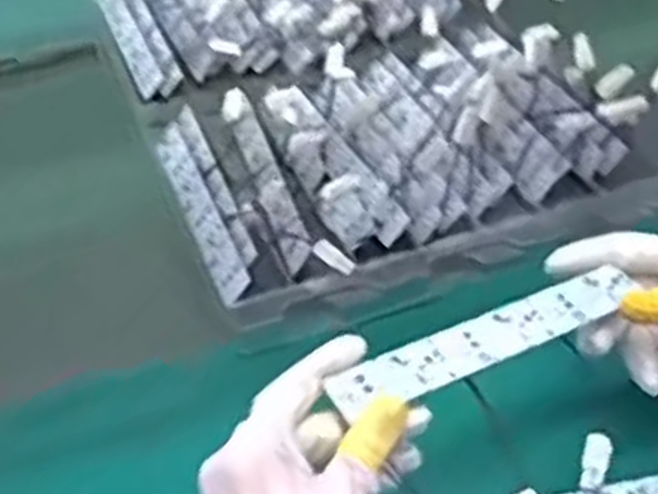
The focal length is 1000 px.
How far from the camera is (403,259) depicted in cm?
63.0

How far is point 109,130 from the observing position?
742 mm

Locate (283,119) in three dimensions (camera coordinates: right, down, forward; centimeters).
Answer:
(-3.5, -9.6, 74.0)

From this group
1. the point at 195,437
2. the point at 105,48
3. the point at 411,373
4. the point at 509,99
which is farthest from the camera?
the point at 105,48

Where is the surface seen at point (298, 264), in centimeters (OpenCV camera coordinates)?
(-2.1, 1.1, 65.3)

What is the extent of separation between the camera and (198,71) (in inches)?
32.34

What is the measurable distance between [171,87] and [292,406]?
44.3 cm

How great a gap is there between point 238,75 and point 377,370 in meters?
0.437

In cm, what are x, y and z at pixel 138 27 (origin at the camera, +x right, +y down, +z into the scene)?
(-16.8, -19.2, 85.5)

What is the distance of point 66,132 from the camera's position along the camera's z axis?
2.442 feet

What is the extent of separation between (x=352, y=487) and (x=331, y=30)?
514 millimetres

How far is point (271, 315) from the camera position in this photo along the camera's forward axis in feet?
1.961

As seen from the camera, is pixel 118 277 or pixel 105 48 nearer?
pixel 118 277

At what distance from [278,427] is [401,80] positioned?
16.98 inches

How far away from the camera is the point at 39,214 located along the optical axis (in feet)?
2.301

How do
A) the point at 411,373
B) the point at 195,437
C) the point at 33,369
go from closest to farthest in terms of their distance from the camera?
1. the point at 411,373
2. the point at 195,437
3. the point at 33,369

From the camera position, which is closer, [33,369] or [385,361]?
[385,361]

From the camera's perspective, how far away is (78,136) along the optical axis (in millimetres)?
740

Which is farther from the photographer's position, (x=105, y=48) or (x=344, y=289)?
(x=105, y=48)

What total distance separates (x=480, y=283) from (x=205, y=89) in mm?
323

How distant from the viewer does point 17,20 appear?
3.123ft

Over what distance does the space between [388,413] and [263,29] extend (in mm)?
483

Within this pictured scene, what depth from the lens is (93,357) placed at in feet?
2.286
